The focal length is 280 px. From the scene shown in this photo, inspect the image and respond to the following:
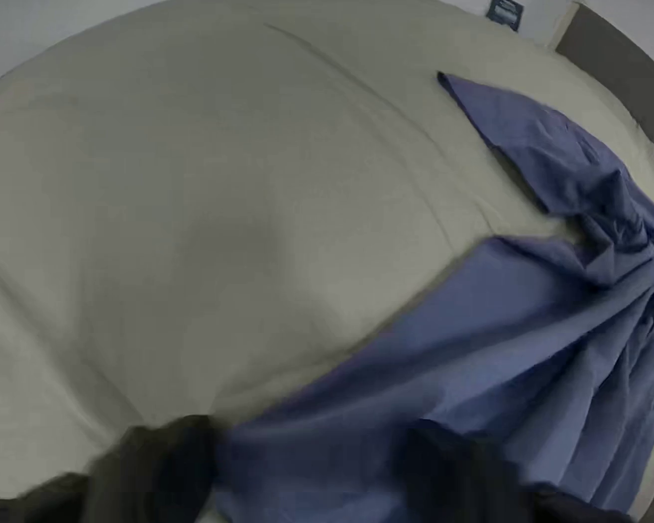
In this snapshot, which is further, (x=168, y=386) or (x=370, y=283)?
(x=370, y=283)

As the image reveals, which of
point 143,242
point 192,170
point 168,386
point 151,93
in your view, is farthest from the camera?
point 151,93

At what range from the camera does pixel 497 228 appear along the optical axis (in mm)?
149

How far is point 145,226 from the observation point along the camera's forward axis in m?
0.121

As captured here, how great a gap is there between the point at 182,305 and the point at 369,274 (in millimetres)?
82

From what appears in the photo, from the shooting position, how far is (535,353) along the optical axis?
12.8cm

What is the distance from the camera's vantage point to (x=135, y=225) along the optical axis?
0.121 m

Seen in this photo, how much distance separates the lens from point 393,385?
111 mm

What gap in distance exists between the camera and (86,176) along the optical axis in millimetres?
132

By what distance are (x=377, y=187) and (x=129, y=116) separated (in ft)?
0.607

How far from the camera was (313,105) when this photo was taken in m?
0.175

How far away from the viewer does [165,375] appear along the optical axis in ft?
0.308

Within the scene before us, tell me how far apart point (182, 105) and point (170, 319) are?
0.509 ft

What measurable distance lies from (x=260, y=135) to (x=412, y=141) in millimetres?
95

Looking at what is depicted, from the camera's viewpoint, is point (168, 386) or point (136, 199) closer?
point (168, 386)

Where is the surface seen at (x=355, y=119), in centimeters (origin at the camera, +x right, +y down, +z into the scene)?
(1.9, -9.4, 17.2)

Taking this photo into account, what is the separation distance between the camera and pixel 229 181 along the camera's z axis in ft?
0.450

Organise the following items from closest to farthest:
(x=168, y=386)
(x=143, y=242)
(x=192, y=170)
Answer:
1. (x=168, y=386)
2. (x=143, y=242)
3. (x=192, y=170)

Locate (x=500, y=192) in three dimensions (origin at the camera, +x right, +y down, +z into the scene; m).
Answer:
(0.115, -0.049, 0.164)

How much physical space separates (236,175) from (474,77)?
29.4 centimetres

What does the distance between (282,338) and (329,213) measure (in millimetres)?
63

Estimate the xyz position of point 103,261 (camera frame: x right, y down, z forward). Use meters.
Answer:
(-0.109, -0.004, 0.111)

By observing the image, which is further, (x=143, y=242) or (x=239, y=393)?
(x=143, y=242)
